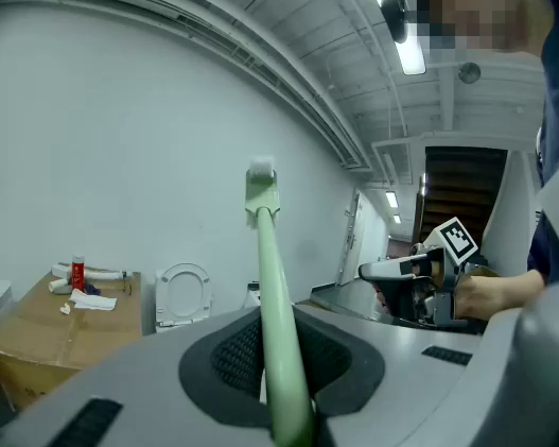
Estimate how far from the lens the spot at pixel x=204, y=87 is. 3.1 feet
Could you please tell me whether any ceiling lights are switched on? Yes, there are lit lights on the ceiling.
Range to the spot at pixel x=417, y=167? 7.1 feet
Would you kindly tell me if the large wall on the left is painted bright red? No, it is pale.
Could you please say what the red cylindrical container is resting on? The red container is on top of a brown cardboard box.
